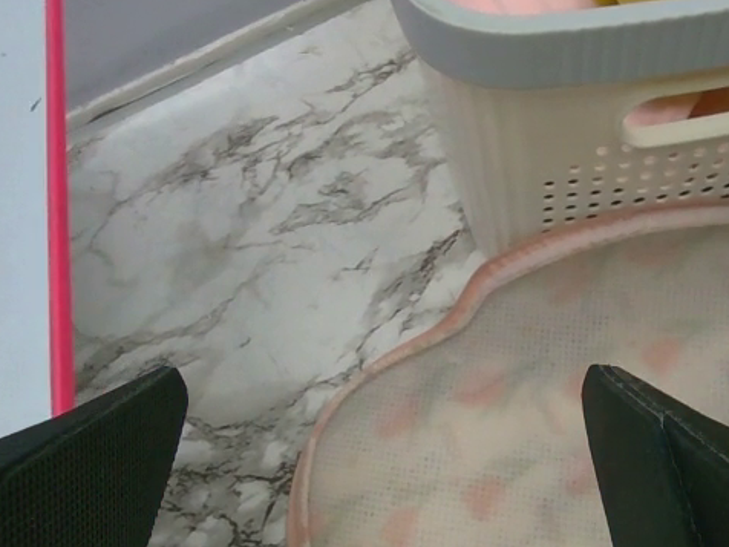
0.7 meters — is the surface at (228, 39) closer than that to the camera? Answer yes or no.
Yes
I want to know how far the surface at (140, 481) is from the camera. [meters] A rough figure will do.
Approximately 0.12 meters
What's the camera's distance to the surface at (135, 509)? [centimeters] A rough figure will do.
Approximately 12 centimeters
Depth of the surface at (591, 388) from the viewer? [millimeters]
Approximately 140 millimeters
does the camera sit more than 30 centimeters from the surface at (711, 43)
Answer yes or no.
No
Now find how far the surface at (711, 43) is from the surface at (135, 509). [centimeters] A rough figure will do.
Approximately 21 centimeters
